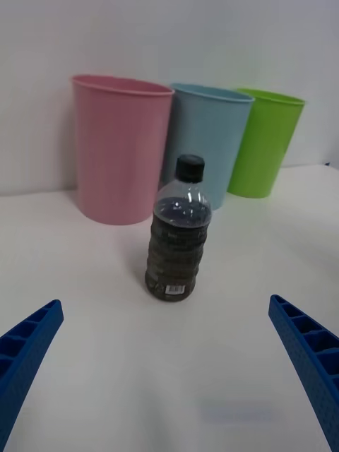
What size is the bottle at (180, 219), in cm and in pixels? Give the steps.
True size ≈ 18.5 cm
Opposite edges: (162, 300), (195, 155)
Size in the image = √((195 − 162)² + (300 − 155)²) = 149 px
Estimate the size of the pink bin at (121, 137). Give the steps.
True size ≈ 26.7 cm
Opposite edges: (100, 222), (124, 78)
Size in the image = √((124 − 100)² + (222 − 78)²) = 146 px
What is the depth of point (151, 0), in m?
0.478
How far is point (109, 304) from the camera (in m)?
0.348
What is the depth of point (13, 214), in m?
0.491
